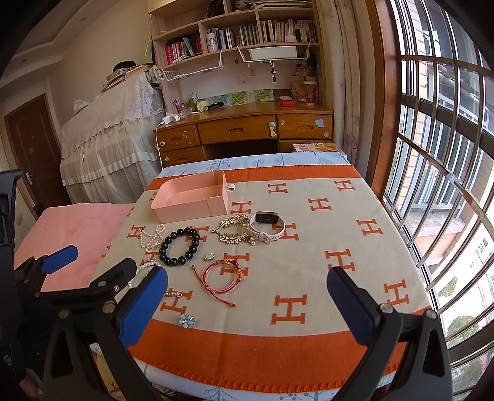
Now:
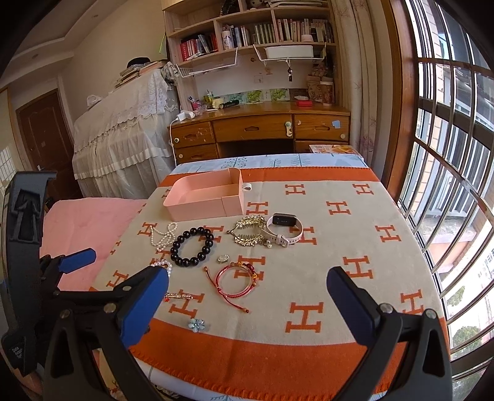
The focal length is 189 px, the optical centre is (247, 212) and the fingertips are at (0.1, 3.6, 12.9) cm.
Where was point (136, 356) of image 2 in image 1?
[133, 355]
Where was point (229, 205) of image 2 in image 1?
[213, 205]
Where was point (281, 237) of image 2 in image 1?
[264, 234]
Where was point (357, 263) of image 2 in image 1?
[339, 257]
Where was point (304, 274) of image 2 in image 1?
[287, 269]
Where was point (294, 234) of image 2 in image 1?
[277, 231]
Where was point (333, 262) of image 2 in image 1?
[316, 258]
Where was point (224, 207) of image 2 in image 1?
[209, 207]
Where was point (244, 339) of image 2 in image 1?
[233, 332]
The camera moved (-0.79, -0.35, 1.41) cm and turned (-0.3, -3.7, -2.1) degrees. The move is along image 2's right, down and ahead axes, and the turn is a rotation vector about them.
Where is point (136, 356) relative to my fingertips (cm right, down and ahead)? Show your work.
Match in image 1: (133, 355)
Lens distortion: too large to triangulate
Depth ~ 17.9 cm
Right of the camera ~ -16.5 cm
Down from the camera ~ 21.3 cm
From the fingertips = (right, down, depth) - fingertips = (-16.5, 21.3, 17.9) - (0.1, 3.6, 12.9) = (-16.6, 17.7, 5.0) cm
Between the fingers? no
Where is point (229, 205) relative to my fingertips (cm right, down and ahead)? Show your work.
Match in image 1: (213, 205)
Lens distortion: small
Corrected for the turn = (213, 205) rotated by (0.3, 3.7, 2.1) degrees = (226, 203)
Shift in x = 226 - 229 = -3 px, too small to triangulate
Depth ~ 37.9 cm
Right of the camera = (x - centre x) * depth / focal length = (229 - 247) * 37.9 / 189 = -3.6 cm
Down from the camera = (y - centre y) * depth / focal length = (205 - 212) * 37.9 / 189 = -1.4 cm
From the fingertips = (right, down, depth) - fingertips = (-3.6, -1.4, 37.9) - (0.1, 3.6, 12.9) = (-3.7, -5.0, 25.0) cm
Between the fingers? no
